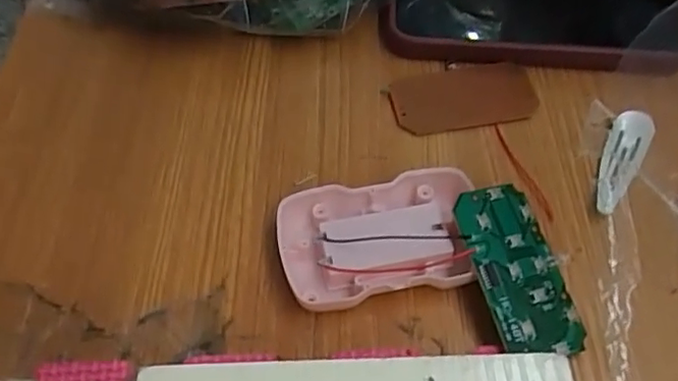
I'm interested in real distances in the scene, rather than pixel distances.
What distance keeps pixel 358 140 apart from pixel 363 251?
0.07m

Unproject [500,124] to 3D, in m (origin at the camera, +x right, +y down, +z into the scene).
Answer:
(0.083, -0.034, 0.316)

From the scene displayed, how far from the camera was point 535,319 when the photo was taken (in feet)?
0.80

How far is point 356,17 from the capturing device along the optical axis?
34.5 cm

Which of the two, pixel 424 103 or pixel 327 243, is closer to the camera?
pixel 327 243

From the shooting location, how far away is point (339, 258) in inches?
10.10

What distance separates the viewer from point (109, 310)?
0.26 metres

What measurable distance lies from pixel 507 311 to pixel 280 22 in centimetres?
18.5

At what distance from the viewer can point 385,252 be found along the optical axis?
253 millimetres

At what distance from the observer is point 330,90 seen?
1.086 ft

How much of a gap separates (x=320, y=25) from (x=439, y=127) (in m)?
0.09

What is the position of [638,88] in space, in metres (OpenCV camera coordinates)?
(0.162, -0.055, 0.333)

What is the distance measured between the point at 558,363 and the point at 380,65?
0.20 m

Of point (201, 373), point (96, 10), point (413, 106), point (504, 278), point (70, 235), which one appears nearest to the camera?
point (201, 373)

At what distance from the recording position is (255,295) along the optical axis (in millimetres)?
263

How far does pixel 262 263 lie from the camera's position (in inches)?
10.55

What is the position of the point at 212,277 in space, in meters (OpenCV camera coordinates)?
(-0.055, 0.038, 0.267)

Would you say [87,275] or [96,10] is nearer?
[87,275]

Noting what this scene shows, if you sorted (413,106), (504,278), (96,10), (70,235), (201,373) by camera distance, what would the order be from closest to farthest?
(201,373)
(504,278)
(70,235)
(413,106)
(96,10)

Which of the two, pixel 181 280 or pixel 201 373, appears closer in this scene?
pixel 201 373

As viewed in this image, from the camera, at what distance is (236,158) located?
0.991 ft

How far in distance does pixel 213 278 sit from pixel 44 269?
0.07 m

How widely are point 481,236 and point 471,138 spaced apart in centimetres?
7.3
